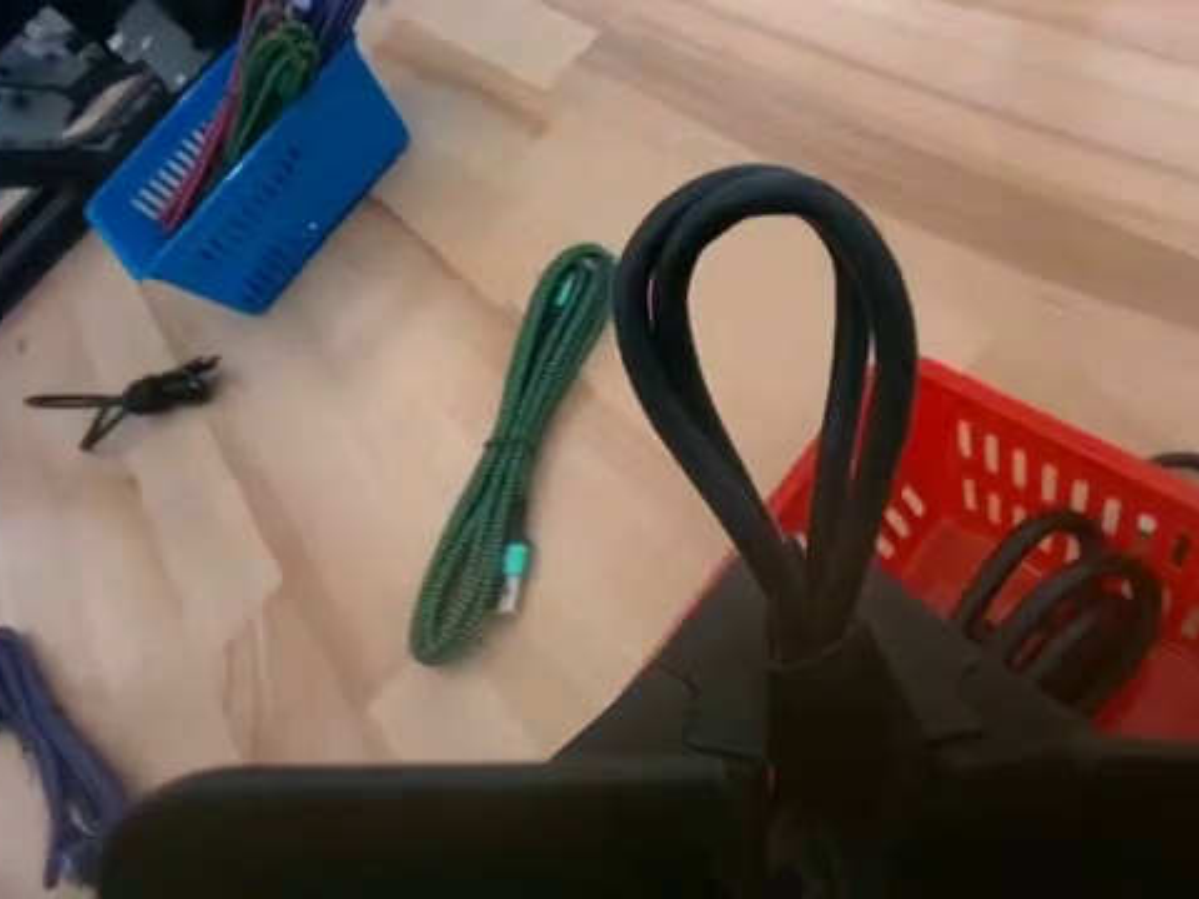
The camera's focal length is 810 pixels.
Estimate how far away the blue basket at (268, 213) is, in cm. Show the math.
Physical size: about 13.9 cm
Opposite edges: (155, 278), (359, 56)
Size in the image = sqrt((359 - 155)^2 + (278 - 56)^2) = 301 px
Depth = focal length * physical size / size in the image = 810 * 13.9 / 301 = 37.4 cm
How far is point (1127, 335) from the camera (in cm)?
22.2
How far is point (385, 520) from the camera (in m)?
0.313
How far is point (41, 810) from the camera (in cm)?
32.5
